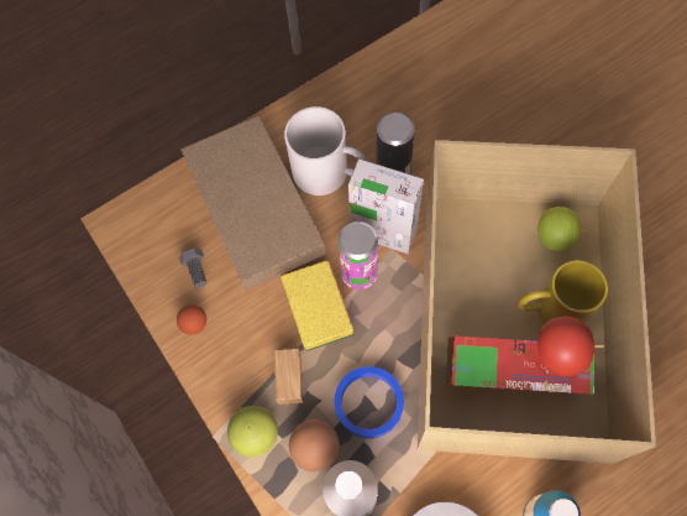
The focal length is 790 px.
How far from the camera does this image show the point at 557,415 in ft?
3.543

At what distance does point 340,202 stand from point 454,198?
6.79 inches

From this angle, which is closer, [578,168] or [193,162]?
[578,168]

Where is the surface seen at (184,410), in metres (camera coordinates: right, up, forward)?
(-0.411, -0.393, 2.044)

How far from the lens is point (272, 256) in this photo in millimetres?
1134

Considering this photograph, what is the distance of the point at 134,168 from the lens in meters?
2.299

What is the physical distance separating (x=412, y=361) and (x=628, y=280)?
30.9 cm

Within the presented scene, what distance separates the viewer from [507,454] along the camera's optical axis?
105.4cm

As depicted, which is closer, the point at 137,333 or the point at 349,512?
the point at 349,512

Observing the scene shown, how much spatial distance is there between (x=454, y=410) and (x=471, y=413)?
24 mm

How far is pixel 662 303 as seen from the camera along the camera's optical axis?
1.134 metres

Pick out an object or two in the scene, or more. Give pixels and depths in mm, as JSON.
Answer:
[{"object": "bolt", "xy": [194, 265], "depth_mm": 1153}, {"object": "can", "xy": [396, 141], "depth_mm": 1090}]

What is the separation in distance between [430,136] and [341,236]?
29.3cm

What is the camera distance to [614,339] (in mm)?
1065

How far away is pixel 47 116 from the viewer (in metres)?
2.371

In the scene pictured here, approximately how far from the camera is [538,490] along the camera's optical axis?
104.9 centimetres

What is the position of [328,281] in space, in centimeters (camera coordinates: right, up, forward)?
(-2.2, -3.4, 113.4)
